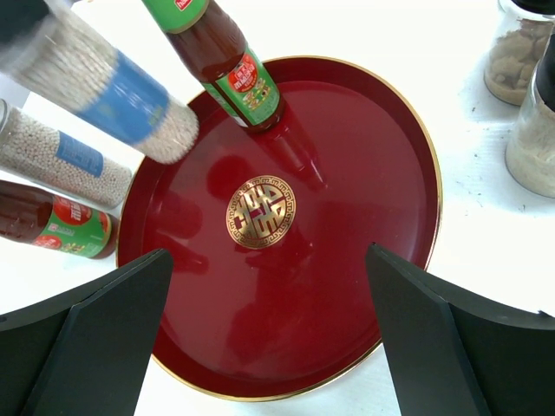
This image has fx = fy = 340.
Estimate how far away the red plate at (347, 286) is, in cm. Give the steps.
Actual span ≈ 29.0 cm
Edge pixels: (183, 379), (369, 73)
Apparent span = √((369 − 183)² + (379 − 73)²) = 358 px
Distance = focal length × actual span / apparent span = 340 × 29.0 / 358 = 27.5 cm
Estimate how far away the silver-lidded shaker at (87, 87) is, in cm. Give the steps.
Actual span ≈ 5.3 cm
Edge pixels: (73, 114), (111, 45)
Apparent span = √((111 − 73)² + (114 − 45)²) = 79 px
Distance = focal length × actual span / apparent span = 340 × 5.3 / 79 = 22.8 cm
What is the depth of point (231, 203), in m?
0.326
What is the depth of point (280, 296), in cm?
27.6
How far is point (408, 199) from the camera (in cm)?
25.7
